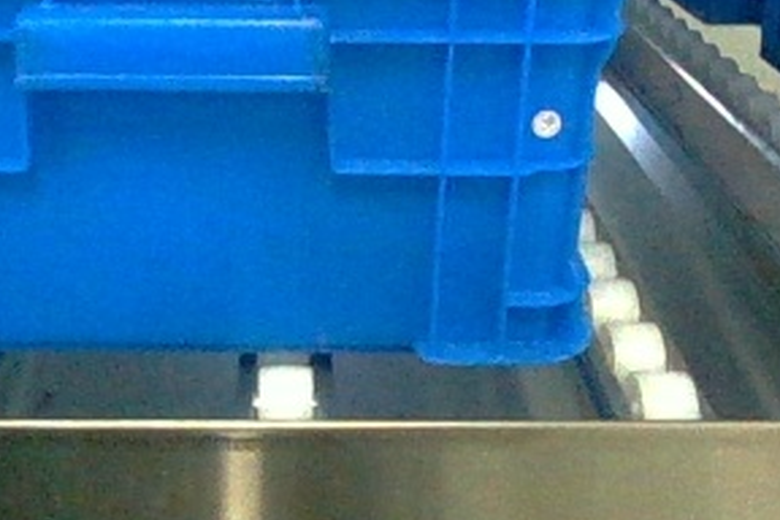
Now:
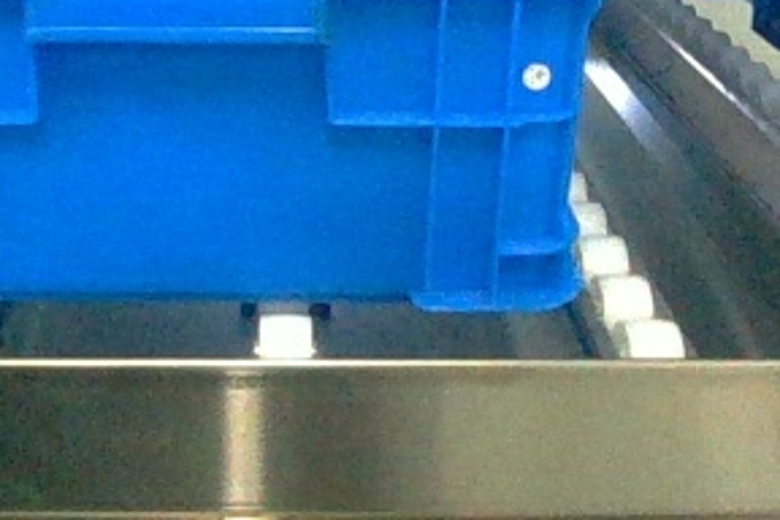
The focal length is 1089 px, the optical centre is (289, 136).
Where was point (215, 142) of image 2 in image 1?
[212, 190]
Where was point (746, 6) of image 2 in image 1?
[754, 33]
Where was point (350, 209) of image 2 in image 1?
[352, 259]
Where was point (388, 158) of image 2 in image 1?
[392, 207]
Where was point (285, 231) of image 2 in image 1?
[285, 281]
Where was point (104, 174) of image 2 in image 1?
[97, 223]
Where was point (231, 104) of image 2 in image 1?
[229, 151]
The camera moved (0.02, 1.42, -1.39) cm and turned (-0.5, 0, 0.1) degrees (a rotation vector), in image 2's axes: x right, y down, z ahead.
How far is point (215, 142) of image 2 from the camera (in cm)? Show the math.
Same point in image 1: (212, 190)
Lens distortion: small
Without the rotation = (212, 190) rotated by (0.5, 0, -0.1) degrees = (212, 181)
Parallax in y = 181 - 142 = 39 px
Pixels from centre = 181 - 136 = 45 px
Depth = (focal length * move down - pixels from centre * move ahead) / parallax = (1089 * 1.42 - 45 * (-1.39)) / 39 = (1546.38 - (-62.55)) / 39 = 1608.93 / 39 = 41.3 cm
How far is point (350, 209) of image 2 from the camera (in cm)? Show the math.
Same point in image 1: (352, 259)
Lens distortion: small
Without the rotation = (352, 259) rotated by (0.5, 0, -0.1) degrees = (352, 249)
Parallax in y = 249 - 209 = 40 px
Pixels from centre = 249 - 136 = 113 px
Depth = (focal length * move down - pixels from centre * move ahead) / parallax = (1089 * 1.42 - 113 * (-1.39)) / 40 = (1546.38 - (-157.07)) / 40 = 1703.45 / 40 = 42.6 cm
